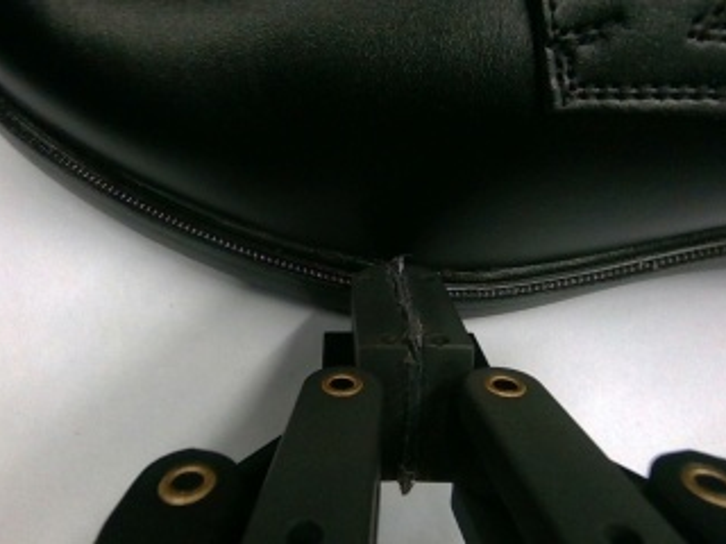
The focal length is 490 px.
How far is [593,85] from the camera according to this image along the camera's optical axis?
0.073 metres

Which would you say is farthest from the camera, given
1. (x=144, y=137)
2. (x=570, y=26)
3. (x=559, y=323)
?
(x=559, y=323)

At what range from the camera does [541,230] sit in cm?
9.0

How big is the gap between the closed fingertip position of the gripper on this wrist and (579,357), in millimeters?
52

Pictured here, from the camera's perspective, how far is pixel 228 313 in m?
0.127

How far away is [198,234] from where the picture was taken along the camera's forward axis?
0.305 ft

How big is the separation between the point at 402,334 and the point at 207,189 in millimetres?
44

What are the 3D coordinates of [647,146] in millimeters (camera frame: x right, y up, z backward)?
(54, 24, -94)

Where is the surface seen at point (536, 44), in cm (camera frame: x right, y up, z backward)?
(2.5, 3.3, -7.1)

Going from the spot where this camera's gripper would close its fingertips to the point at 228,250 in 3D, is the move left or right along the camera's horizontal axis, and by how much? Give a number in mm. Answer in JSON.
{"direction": "left", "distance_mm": 32}

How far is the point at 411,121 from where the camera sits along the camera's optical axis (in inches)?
3.79

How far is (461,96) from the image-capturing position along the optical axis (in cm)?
7.9

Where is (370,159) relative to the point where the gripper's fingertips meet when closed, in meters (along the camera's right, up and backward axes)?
(-0.005, 0.031, 0.012)

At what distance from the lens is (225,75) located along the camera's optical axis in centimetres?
9.6

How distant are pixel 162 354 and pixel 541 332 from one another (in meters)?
0.097

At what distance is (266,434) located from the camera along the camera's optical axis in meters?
0.115

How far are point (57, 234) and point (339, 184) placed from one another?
8.5 cm

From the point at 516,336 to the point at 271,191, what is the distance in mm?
70

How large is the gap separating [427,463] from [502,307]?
1.50 inches

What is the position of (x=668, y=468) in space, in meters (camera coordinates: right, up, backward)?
(0.037, -0.024, -0.060)

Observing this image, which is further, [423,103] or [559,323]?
[559,323]

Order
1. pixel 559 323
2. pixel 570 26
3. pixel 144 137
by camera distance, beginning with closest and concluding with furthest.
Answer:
pixel 570 26
pixel 144 137
pixel 559 323

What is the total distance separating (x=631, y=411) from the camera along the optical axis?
0.121 meters

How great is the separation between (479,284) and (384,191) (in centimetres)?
2.8

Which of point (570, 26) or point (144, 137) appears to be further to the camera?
point (144, 137)

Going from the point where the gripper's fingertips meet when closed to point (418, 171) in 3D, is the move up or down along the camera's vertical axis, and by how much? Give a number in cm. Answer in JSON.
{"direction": "up", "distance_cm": 2.8}
